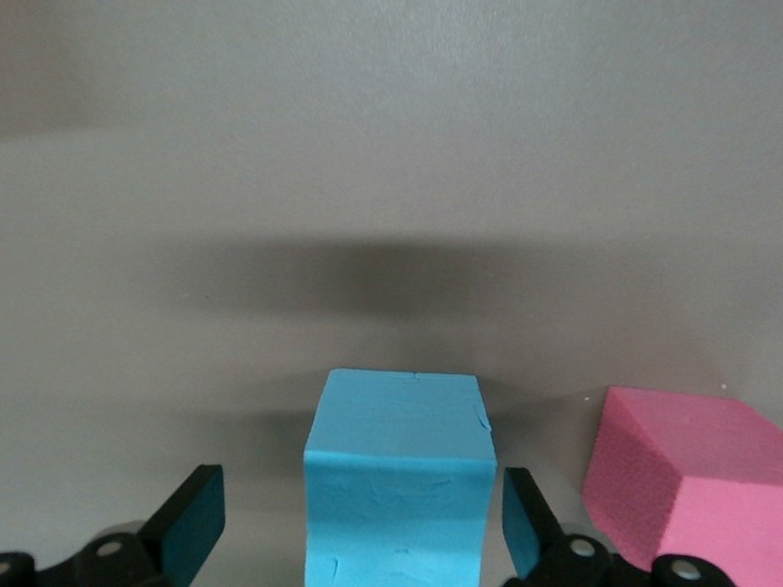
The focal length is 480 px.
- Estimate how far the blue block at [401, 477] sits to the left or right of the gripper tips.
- 0.5 inches to the right
